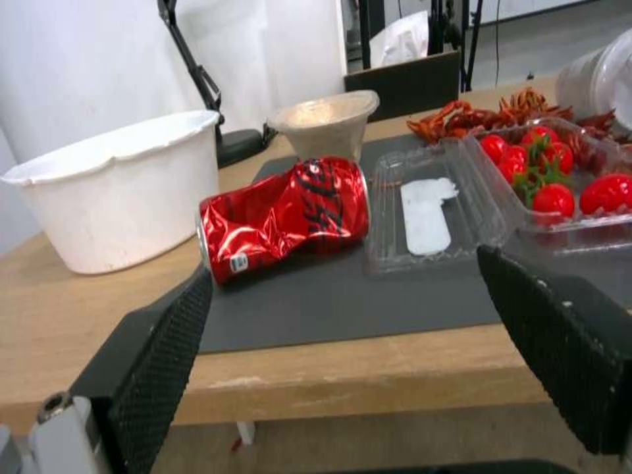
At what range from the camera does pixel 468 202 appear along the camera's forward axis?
0.286 metres

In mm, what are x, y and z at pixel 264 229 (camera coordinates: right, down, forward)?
(-40, -6, 263)

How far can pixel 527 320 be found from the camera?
9.2 cm

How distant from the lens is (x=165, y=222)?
34.4 cm

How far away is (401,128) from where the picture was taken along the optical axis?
588 mm

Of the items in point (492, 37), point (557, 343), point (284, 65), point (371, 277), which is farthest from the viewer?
point (492, 37)

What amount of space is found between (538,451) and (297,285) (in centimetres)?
99.1

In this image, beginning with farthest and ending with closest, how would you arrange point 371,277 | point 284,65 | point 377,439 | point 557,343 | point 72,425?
point 377,439 > point 284,65 > point 371,277 > point 557,343 > point 72,425

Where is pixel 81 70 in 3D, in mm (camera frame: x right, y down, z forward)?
(-573, -312, 786)

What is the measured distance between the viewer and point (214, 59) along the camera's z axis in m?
0.755

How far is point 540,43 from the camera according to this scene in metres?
2.417

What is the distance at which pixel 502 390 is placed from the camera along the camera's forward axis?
16.8 centimetres

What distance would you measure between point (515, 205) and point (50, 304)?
0.419 m

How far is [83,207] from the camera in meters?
0.304

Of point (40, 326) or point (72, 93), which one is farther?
point (72, 93)

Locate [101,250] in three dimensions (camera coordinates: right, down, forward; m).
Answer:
(-0.217, 0.008, 0.327)

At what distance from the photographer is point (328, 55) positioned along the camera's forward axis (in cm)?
69.7

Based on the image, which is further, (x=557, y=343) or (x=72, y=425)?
(x=557, y=343)

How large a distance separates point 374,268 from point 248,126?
0.633m

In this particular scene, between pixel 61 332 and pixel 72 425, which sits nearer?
pixel 72 425

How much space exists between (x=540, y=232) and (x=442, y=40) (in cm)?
199.7

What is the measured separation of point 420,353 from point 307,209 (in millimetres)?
125

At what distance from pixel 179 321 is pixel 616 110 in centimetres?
44.2
